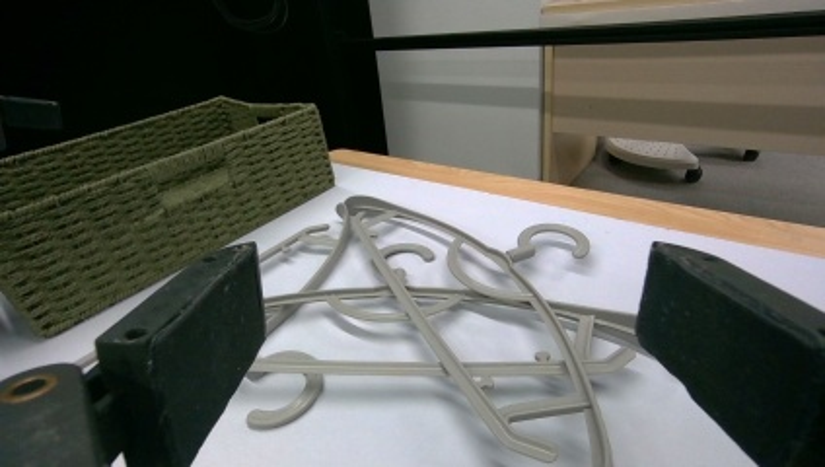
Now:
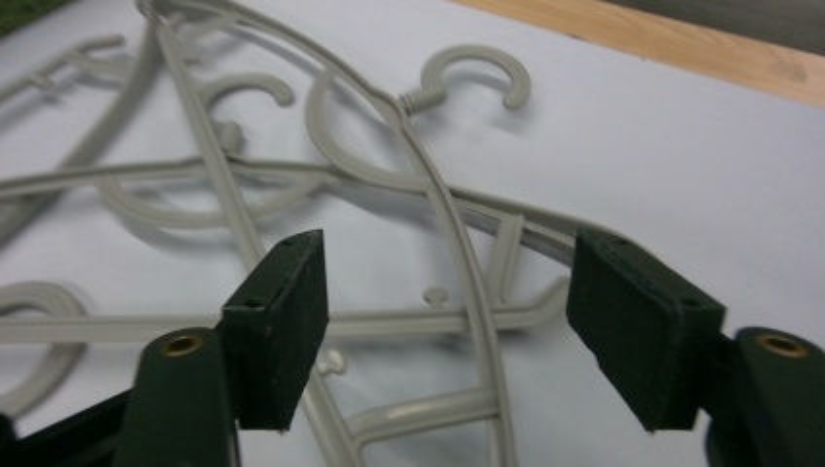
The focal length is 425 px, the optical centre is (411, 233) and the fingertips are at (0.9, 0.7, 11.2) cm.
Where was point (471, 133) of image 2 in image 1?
[553, 274]
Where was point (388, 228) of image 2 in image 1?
[504, 327]
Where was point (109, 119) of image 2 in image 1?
[326, 268]
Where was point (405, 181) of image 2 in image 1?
[516, 296]
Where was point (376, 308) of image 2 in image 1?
[505, 361]
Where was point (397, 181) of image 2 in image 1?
[512, 296]
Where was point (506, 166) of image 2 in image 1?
[579, 292]
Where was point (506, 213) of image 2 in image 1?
[583, 315]
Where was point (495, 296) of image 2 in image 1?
[581, 356]
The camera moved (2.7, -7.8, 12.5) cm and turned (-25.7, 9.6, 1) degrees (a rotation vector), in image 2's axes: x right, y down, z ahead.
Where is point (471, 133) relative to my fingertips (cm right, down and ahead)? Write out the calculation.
In image 1: (553, 274)
Lens distortion: small
With the camera's turn undone = (553, 274) rotated by (25.7, -9.6, -1) degrees = (481, 77)
Disparity in y = 77 - 133 = -56 px
Pixels from centre = 77 - 233 = -156 px
Depth = (focal length × move down - pixels from centre × move ahead) / disparity = (425 × (-7.8) - (-156) × 12.5) / (-56) = (-3315 - (-1950)) / (-56) = -1365 / (-56) = 24.4 cm
Right of the camera = (x - centre x) × depth / focal length = (471 - 411) × 24.4 / 425 = 3.4 cm
Down from the camera = (y - centre y) × depth / focal length = (133 - 233) × 24.4 / 425 = -5.7 cm
Offset = (right, down, depth) - fingertips = (3.4, -5.7, 24.4) - (0.9, 0.7, 11.2) = (2.5, -6.4, 13.2) cm
Between the fingers? no
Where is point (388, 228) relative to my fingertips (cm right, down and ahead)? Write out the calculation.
In image 1: (504, 327)
Lens distortion: small
With the camera's turn undone = (504, 327) rotated by (25.7, -9.6, -1) degrees = (430, 132)
Disparity in y = 132 - 228 = -96 px
Pixels from centre = 132 - 233 = -101 px
Depth = (focal length × move down - pixels from centre × move ahead) / disparity = (425 × (-7.8) - (-101) × 12.5) / (-96) = (-3315 - (-1262.5)) / (-96) = -2052.5 / (-96) = 21.4 cm
Right of the camera = (x - centre x) × depth / focal length = (388 - 411) × 21.4 / 425 = -1.2 cm
Down from the camera = (y - centre y) × depth / focal length = (228 - 233) × 21.4 / 425 = -0.3 cm
Offset = (right, down, depth) - fingertips = (-1.2, -0.3, 21.4) - (0.9, 0.7, 11.2) = (-2.1, -1.0, 10.2) cm
Between the fingers? no
